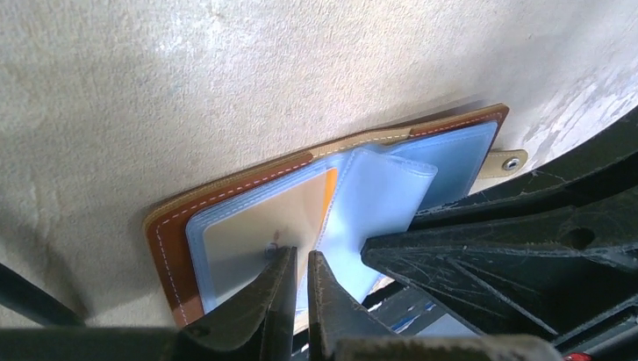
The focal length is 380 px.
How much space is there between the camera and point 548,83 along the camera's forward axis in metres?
0.217

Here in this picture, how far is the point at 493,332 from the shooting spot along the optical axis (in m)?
0.153

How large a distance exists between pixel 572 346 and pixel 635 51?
0.249 meters

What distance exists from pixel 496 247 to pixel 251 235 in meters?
0.087

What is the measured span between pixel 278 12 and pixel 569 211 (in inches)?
4.45

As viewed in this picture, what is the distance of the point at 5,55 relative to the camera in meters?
0.068

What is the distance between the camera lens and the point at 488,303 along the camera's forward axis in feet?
0.505

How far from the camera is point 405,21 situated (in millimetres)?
122

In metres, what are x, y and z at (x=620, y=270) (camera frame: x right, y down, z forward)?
(0.098, 0.029, 0.120)

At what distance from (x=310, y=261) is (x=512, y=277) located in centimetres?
8.0

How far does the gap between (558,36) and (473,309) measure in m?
0.141

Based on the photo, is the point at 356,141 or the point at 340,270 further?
the point at 340,270

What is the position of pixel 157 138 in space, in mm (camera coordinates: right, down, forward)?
(-41, -11, 95)

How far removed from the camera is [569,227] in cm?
12.2

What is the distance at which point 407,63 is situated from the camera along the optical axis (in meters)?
0.134

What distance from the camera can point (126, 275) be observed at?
4.56 inches

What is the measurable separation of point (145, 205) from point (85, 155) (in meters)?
0.023

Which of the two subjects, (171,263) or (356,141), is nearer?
(171,263)

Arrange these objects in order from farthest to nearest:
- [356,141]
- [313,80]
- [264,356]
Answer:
[356,141], [313,80], [264,356]

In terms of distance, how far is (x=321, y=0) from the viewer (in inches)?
3.91

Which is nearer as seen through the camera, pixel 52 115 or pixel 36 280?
pixel 52 115

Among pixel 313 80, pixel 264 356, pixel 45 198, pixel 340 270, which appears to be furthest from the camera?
pixel 340 270

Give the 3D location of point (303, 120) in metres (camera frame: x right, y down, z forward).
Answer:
(-0.005, -0.019, 0.121)
